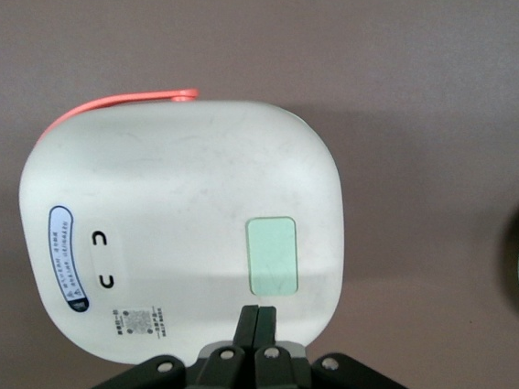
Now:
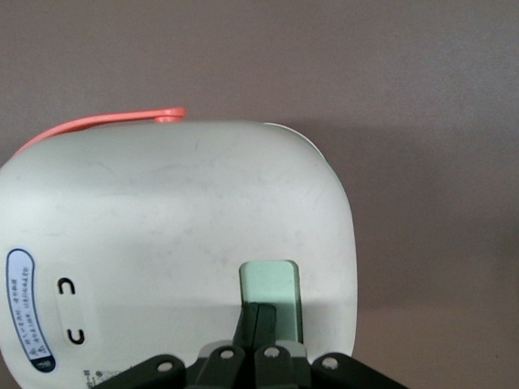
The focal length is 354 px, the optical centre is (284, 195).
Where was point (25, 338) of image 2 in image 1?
[63, 282]
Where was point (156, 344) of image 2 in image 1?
[175, 290]
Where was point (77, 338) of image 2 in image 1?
[107, 282]
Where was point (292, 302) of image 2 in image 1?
[289, 252]
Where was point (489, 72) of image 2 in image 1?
[468, 63]
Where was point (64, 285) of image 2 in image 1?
[97, 237]
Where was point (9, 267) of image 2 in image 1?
[51, 221]
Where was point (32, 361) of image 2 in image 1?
[69, 302]
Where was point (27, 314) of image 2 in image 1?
[65, 262]
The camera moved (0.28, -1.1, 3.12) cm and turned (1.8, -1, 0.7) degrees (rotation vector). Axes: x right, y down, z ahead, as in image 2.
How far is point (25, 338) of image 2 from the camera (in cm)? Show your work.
Match in image 1: (63, 282)
Lens distortion: small
Corrected for the turn = (63, 282) rotated by (-1.8, 1, -0.7) degrees = (71, 296)
Disparity in x = 71 − 25 = 46 px
Pixels from centre = 71 − 284 = -213 px
Depth = (focal length × move right − pixels from centre × move ahead) ÷ disparity = (354 × 0.28 − (-213) × 3.12) ÷ 46 = (99.12 − (-664.56)) ÷ 46 = 763.68 ÷ 46 = 16.6 cm
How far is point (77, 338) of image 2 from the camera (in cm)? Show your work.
Match in image 1: (107, 282)
Lens distortion: small
Corrected for the turn = (107, 282) rotated by (-1.8, 1, -0.7) degrees = (114, 295)
Disparity in y = 295 − 338 = -43 px
Pixels from centre = 295 − 195 = 100 px
Depth = (focal length × move down − pixels from centre × move ahead) ÷ disparity = (354 × (-1.1) − 100 × 3.12) ÷ (-43) = (-389.4 − 312) ÷ (-43) = -701.4 ÷ (-43) = 16.3 cm
